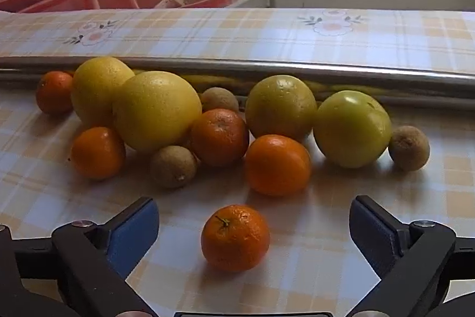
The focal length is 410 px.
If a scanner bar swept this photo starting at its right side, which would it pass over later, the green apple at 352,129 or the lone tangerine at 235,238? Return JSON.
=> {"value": "the lone tangerine"}
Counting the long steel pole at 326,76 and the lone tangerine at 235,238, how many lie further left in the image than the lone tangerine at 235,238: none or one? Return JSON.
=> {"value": "none"}
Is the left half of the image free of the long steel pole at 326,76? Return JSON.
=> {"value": "yes"}
